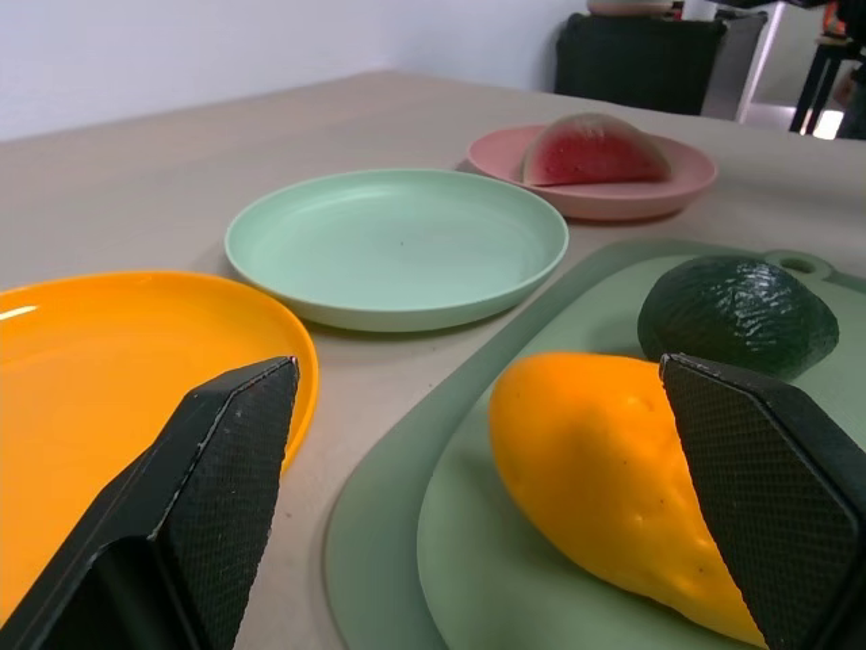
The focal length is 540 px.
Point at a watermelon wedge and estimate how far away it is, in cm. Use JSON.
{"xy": [587, 148], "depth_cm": 38.4}
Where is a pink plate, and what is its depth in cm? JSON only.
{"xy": [494, 155], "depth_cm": 43.8}
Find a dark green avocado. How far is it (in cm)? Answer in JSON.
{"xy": [732, 310], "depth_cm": 18.0}
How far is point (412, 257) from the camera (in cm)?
31.3
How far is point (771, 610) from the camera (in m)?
0.07
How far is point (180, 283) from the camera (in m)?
0.26
